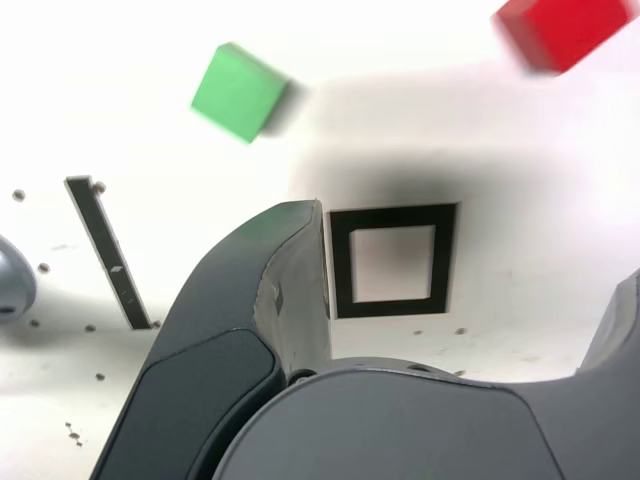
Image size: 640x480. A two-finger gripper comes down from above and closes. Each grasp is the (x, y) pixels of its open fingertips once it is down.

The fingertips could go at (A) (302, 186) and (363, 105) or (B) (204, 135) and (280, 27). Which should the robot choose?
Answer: B

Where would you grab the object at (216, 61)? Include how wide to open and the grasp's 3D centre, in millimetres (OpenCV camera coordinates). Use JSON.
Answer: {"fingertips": [[199, 58], [288, 116]], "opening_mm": 62, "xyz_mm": [-44, -94, 240]}

